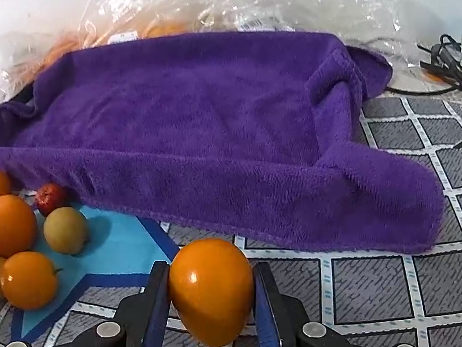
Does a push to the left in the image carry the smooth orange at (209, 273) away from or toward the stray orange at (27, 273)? toward
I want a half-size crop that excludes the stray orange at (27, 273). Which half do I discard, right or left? left
